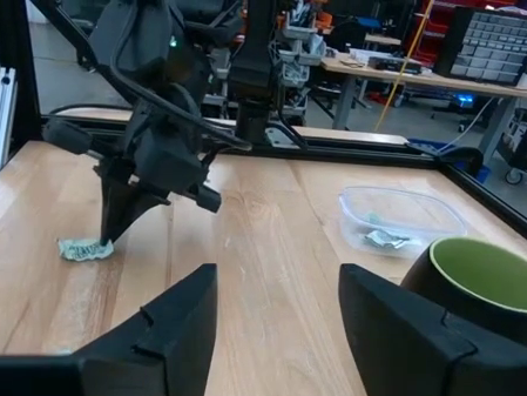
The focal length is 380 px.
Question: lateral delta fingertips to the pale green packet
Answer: 170 mm left

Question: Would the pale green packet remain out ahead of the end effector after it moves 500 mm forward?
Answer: no

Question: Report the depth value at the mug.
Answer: 295 mm

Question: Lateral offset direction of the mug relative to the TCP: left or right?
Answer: right

